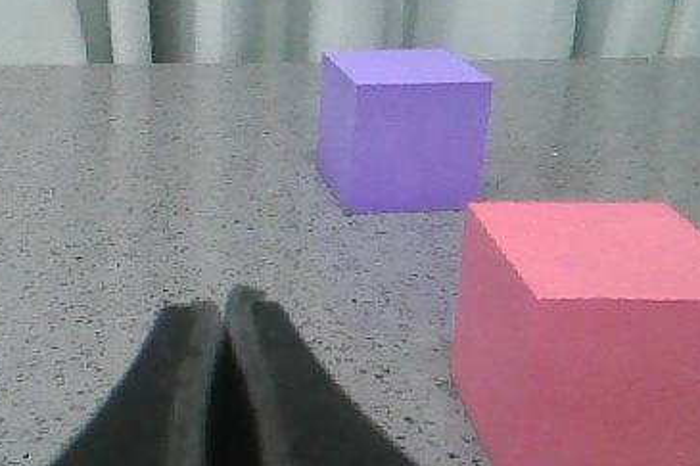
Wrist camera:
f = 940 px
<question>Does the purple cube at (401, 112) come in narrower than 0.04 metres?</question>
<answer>No.</answer>
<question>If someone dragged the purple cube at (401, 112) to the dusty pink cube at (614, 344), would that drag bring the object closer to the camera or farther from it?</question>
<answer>Closer.</answer>
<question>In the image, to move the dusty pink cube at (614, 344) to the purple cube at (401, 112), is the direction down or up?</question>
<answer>Up.</answer>
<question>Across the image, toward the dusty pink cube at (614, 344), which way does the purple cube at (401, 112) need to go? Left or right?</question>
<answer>Right.</answer>
